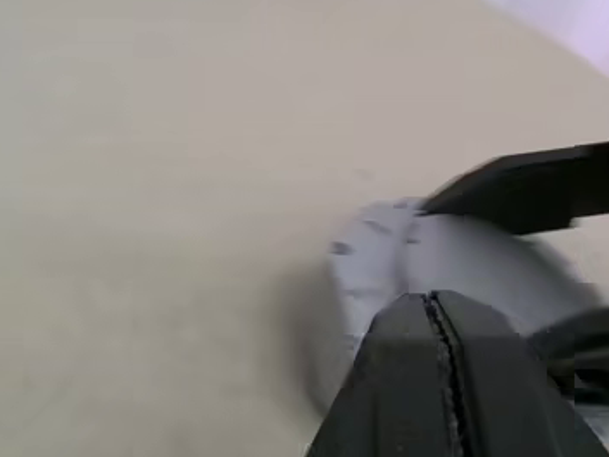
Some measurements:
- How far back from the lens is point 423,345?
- Around 3 in.
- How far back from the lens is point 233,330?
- Around 8 in.
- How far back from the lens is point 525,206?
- Around 8 in.
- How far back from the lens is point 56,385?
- Around 7 in.
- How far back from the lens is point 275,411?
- Around 7 in.
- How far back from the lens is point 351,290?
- Around 7 in.
